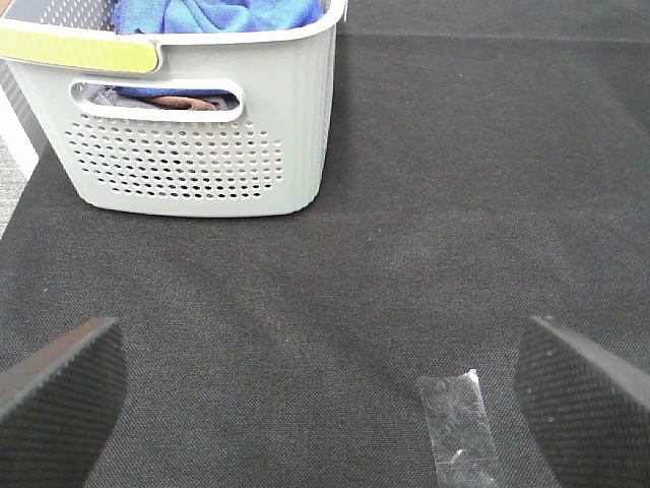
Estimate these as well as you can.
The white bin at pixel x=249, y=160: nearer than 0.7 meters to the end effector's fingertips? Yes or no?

Yes.

